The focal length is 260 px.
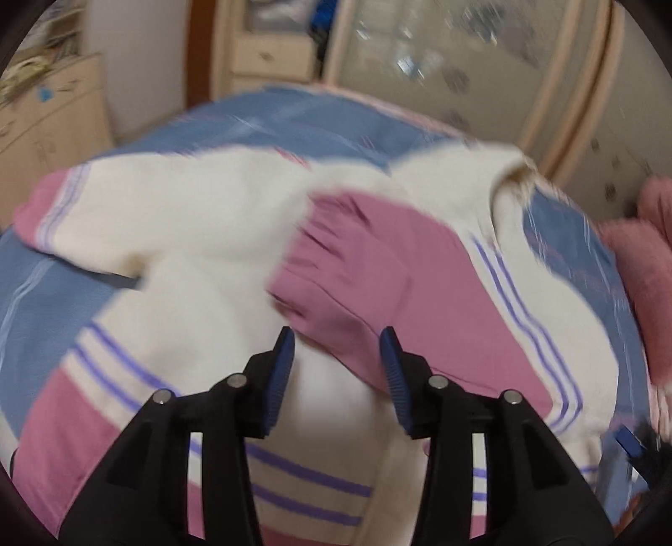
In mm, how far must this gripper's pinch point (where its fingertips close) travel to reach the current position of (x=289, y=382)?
45

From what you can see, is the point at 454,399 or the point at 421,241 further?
the point at 421,241

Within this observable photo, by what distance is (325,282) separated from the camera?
0.161 meters

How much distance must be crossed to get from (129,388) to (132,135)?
223.6 centimetres

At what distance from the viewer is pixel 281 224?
204mm

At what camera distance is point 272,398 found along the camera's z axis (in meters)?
0.078

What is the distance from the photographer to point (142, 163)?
0.797ft

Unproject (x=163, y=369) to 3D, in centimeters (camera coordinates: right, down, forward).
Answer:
(-10.4, 6.2, 12.2)

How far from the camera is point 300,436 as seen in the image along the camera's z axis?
0.123m

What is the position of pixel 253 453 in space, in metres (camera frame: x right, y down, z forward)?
(-0.044, 0.101, 0.108)

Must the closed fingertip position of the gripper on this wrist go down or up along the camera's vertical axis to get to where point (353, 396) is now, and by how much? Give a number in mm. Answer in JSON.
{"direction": "down", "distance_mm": 48}

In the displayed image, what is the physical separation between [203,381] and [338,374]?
8.5cm

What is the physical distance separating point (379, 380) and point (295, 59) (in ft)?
4.024

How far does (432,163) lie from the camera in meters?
0.307

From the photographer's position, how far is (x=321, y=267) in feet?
0.556

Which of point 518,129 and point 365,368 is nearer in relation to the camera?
point 365,368

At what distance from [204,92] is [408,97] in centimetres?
175.3

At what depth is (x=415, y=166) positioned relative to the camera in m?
0.307

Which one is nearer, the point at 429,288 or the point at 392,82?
the point at 429,288

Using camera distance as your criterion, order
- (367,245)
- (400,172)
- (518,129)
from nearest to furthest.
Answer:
(367,245) < (400,172) < (518,129)

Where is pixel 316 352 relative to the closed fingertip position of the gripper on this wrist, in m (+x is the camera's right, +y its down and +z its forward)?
(-0.012, 0.020, 0.031)

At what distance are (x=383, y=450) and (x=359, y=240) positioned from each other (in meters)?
0.145

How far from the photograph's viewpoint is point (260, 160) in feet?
0.830

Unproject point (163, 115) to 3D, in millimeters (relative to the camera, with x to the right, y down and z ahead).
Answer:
(-1469, -1297, 1550)

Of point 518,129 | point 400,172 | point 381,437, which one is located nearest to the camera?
point 381,437

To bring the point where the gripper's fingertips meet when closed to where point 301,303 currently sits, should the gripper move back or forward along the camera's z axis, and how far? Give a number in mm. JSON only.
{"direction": "forward", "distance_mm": 27}

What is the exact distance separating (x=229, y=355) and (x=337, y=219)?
122mm
